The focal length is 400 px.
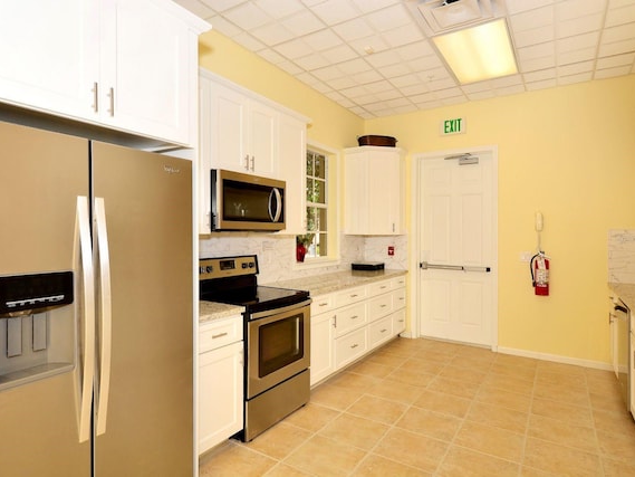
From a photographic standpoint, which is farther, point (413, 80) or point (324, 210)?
point (324, 210)

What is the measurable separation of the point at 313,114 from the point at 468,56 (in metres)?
1.54

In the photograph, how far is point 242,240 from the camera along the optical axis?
3.33m

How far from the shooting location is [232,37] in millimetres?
3094

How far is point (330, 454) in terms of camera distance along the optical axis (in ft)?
8.07

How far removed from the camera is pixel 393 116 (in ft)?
16.8

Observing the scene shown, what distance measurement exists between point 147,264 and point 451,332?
405cm

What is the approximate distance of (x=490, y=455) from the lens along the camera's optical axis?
2483 millimetres

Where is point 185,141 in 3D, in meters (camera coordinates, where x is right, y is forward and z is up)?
(-0.67, 2.02, 0.49)

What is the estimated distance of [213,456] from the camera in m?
2.40

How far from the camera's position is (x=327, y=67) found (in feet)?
12.0

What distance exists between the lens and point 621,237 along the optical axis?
394cm

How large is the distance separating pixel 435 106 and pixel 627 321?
2942 mm

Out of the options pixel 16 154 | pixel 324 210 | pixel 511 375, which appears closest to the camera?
pixel 16 154

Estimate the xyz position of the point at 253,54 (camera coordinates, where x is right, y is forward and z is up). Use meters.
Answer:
(-0.54, 3.37, 1.55)

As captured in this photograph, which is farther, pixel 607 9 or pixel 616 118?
pixel 616 118

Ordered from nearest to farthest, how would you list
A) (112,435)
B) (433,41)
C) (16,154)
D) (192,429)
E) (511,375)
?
(16,154), (112,435), (192,429), (433,41), (511,375)

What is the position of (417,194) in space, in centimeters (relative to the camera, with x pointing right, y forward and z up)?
(123, 502, 54)

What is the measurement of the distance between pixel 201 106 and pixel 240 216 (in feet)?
2.44

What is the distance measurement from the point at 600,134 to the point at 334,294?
3.03 metres

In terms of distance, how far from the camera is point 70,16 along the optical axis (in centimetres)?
150

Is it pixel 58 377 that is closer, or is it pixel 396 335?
pixel 58 377

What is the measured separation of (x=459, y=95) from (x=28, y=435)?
4535 millimetres
